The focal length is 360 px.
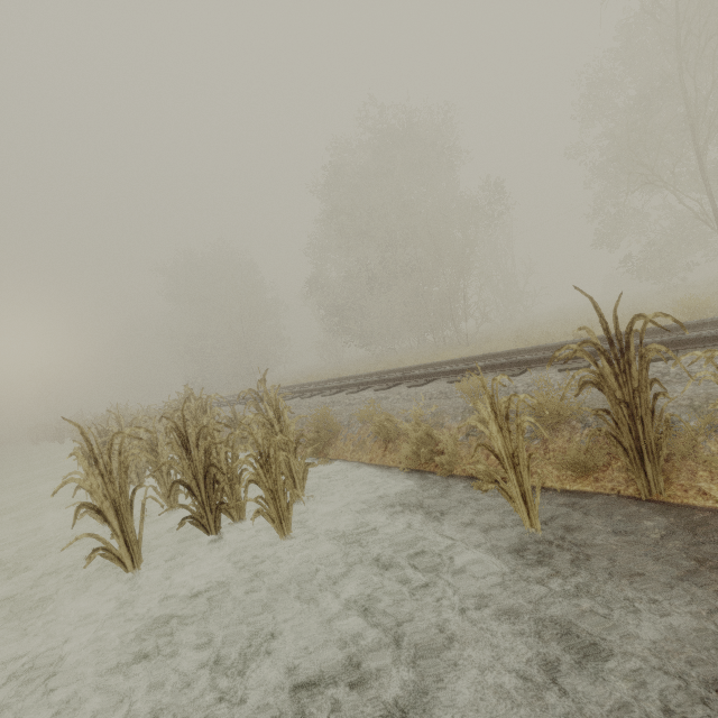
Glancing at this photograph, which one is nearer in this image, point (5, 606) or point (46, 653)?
point (46, 653)

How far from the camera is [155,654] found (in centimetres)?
291

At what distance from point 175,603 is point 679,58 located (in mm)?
19001

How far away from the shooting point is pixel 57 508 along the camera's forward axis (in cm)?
855

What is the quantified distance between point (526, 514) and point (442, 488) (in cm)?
135

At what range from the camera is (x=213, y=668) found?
2605 millimetres

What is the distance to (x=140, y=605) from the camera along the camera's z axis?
3658mm

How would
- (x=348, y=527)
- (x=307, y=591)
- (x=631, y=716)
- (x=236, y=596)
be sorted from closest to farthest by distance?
(x=631, y=716) → (x=307, y=591) → (x=236, y=596) → (x=348, y=527)

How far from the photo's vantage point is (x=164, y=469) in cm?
580

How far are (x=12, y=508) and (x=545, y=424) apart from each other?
13.1 m

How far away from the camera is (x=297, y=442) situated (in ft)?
16.7

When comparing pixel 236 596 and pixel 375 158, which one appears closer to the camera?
pixel 236 596

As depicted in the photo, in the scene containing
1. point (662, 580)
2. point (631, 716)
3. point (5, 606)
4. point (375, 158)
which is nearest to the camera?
point (631, 716)

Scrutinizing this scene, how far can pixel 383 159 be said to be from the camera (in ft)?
75.7

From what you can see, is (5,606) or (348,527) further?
(5,606)

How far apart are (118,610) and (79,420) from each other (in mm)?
25474

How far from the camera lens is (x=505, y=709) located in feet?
6.10

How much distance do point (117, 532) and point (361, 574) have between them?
285 cm

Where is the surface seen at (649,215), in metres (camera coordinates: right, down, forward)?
(17.62, -8.69, 21.81)

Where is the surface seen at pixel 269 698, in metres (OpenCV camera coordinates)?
(-0.56, 2.14, 2.26)

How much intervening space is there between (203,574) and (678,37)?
19.0 meters

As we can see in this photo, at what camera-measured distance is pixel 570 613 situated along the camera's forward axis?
7.46 ft
